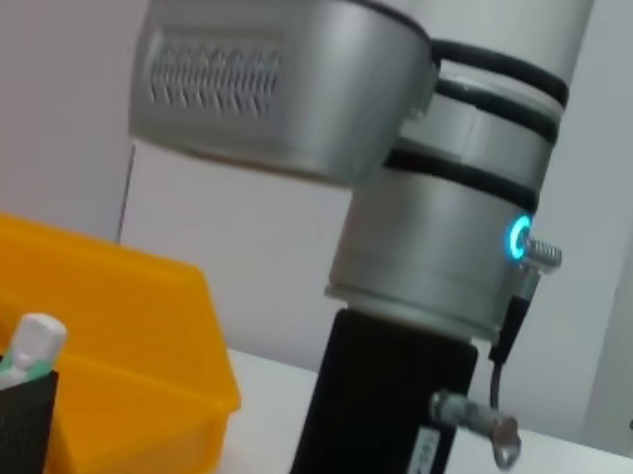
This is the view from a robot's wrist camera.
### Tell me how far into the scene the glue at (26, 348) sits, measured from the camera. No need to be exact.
approx. 36 centimetres

